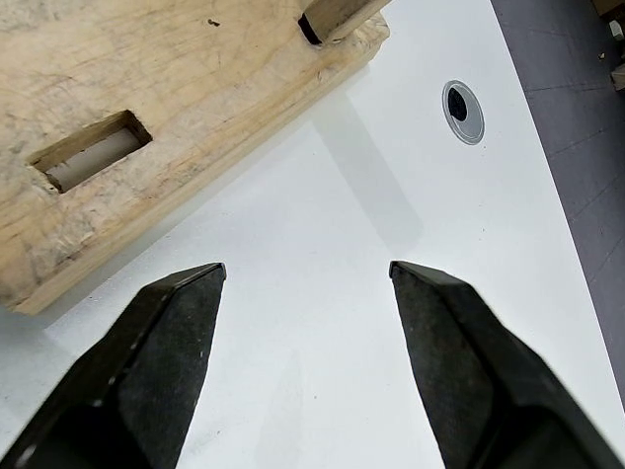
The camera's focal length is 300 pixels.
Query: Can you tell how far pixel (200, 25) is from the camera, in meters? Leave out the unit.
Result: 0.132
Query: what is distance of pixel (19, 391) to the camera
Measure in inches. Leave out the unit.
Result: 4.0
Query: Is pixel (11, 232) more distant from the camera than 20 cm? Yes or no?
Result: no
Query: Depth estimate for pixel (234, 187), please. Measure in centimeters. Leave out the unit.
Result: 15.3
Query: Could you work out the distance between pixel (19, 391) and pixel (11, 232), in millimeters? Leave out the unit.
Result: 59
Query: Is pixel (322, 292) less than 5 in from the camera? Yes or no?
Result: no
